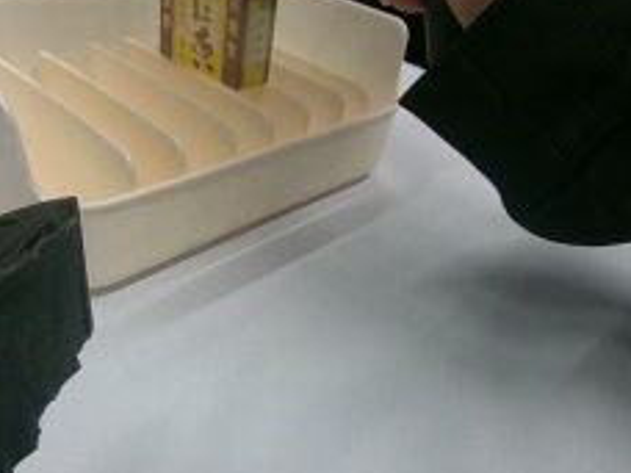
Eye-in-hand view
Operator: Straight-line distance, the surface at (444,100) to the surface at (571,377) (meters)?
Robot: 0.135 m.
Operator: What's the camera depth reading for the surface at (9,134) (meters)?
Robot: 0.212 m.
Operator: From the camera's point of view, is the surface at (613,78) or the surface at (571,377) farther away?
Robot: The surface at (571,377).
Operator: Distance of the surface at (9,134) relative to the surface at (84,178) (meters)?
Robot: 0.052 m.
